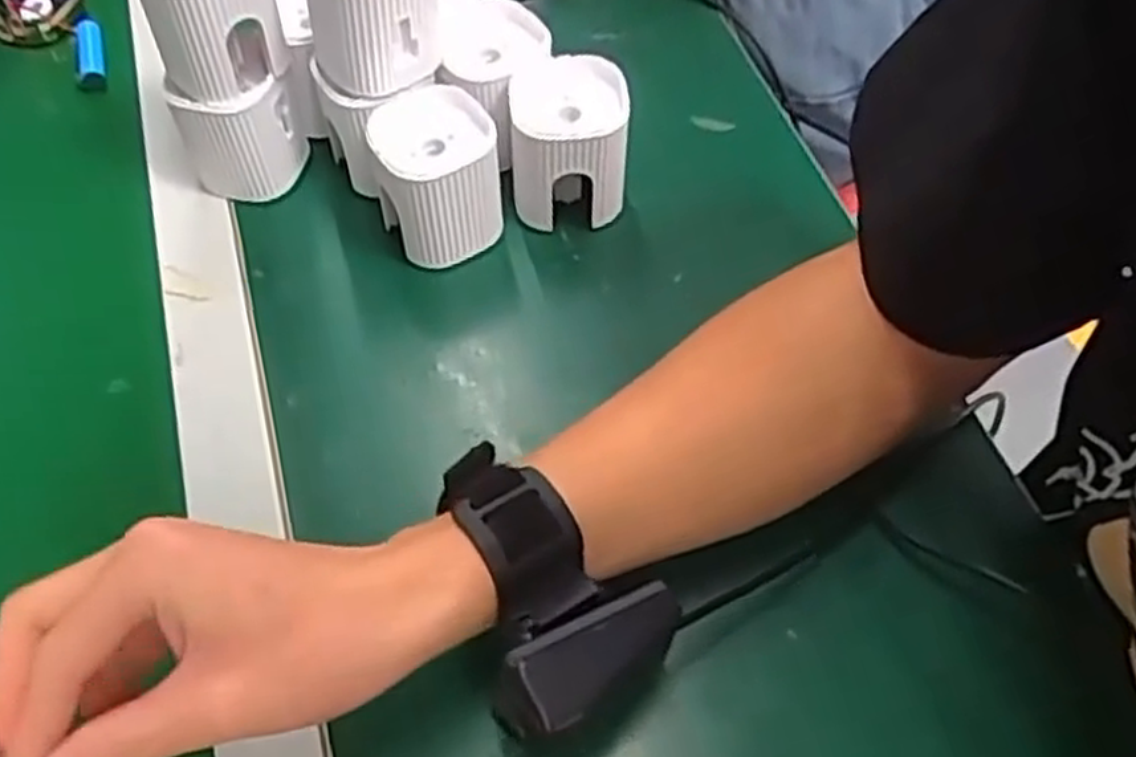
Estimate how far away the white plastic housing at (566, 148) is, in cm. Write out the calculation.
Edge pixels: (550, 56), (550, 232)
Actual size: about 8.5 cm
Size in pixels = 232 - 56 = 176 px
Focal length: about 990 px
Depth = focal length * actual size / size in pixels = 990 * 8.5 / 176 = 47.8 cm
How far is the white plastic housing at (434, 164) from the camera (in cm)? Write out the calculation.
Edge pixels: (434, 82), (434, 270)
Actual size: about 9.0 cm
Size in pixels = 270 - 82 = 188 px
Depth = focal length * actual size / size in pixels = 990 * 9.0 / 188 = 47.4 cm
